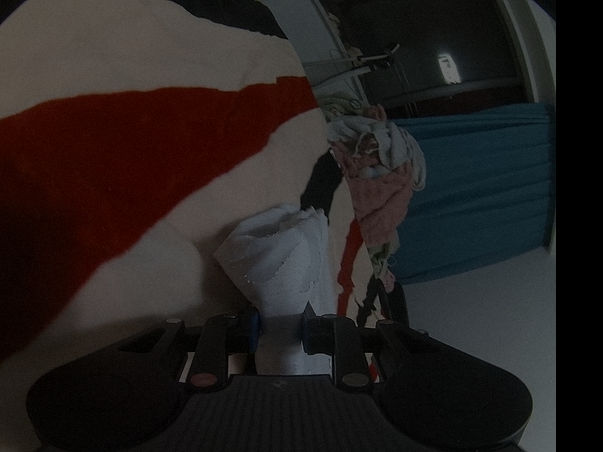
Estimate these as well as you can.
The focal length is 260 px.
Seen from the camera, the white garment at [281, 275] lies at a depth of 12.7 cm.
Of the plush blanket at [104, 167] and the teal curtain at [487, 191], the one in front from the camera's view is the plush blanket.
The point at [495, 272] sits 168.3 cm from the camera.
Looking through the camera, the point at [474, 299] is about 162.0 cm away.
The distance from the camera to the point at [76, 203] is 8.5 cm.
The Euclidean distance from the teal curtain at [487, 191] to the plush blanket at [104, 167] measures 219.9 cm.
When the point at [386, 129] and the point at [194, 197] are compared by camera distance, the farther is the point at [386, 129].
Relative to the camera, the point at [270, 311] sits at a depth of 12.6 cm.
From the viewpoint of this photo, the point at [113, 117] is 10.6 cm away.
